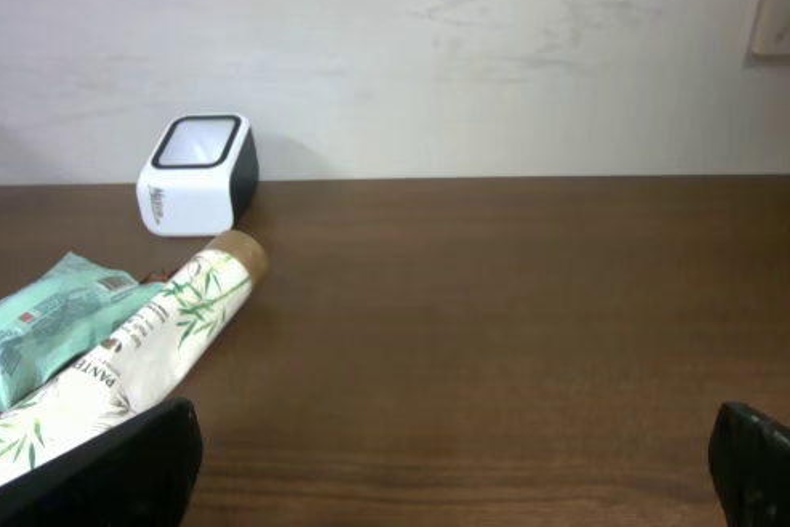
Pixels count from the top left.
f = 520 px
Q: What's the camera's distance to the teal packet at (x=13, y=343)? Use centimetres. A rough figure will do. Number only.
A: 29
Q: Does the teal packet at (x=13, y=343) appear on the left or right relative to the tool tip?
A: left
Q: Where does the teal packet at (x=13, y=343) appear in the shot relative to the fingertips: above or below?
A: above
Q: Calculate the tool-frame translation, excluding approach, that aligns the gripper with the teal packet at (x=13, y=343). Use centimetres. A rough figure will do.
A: left 24, down 10
